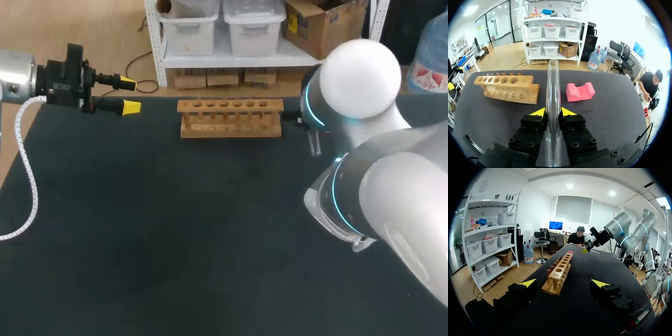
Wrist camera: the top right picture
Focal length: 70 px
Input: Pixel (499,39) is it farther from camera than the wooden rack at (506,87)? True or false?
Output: True
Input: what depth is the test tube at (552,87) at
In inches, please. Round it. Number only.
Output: 5
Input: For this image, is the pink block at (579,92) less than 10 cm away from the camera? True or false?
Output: False
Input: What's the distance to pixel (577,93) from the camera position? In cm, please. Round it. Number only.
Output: 20
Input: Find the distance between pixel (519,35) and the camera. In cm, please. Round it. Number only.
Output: 261
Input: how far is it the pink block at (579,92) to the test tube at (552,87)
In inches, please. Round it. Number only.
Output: 5
